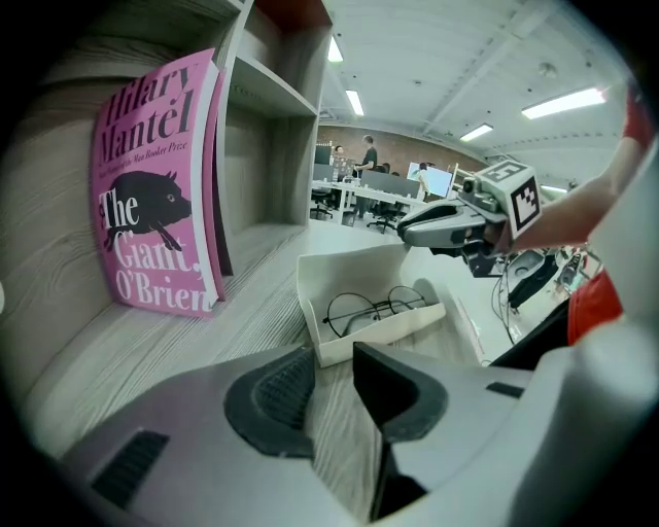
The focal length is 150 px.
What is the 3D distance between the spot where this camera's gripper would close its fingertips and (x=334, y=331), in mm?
35

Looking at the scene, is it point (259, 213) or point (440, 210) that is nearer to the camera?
point (440, 210)

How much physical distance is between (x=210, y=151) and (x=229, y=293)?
154 millimetres

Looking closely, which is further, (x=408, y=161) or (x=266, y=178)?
(x=408, y=161)

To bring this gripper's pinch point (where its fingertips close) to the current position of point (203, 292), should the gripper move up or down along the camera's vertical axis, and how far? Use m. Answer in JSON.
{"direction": "up", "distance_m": 0.025}

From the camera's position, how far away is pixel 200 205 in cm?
10.7

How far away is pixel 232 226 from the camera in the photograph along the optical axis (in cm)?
31.2

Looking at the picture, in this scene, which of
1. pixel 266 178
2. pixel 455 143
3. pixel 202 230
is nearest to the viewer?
pixel 202 230

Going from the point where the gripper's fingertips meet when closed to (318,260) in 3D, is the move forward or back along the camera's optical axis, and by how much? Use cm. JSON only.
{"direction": "forward", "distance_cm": 5.4}

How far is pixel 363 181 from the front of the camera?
6.640ft

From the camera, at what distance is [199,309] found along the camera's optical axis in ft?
0.405

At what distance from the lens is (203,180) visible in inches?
4.12

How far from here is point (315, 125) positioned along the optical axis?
28.3 centimetres

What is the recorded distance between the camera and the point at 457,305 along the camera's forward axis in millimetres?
199

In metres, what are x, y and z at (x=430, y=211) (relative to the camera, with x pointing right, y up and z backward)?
(0.152, 0.079, -0.205)

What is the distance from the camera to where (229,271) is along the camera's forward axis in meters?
0.192

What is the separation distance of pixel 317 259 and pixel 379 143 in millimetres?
4626

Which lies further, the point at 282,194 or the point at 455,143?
the point at 455,143

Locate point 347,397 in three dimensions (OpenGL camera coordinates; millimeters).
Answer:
(13, -103, -95)

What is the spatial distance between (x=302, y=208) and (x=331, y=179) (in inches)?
83.76

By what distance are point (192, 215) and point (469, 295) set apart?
0.392m

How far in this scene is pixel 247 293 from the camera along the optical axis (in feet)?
0.566

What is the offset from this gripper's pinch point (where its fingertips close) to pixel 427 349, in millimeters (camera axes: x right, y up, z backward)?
(94, -38, -25)

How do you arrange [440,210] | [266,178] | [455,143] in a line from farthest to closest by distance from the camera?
[455,143] > [266,178] > [440,210]

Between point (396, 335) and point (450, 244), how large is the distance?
12.5cm

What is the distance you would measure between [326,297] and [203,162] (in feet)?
0.582

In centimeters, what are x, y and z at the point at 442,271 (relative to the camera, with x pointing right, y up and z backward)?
(23.5, -1.8, -28.5)
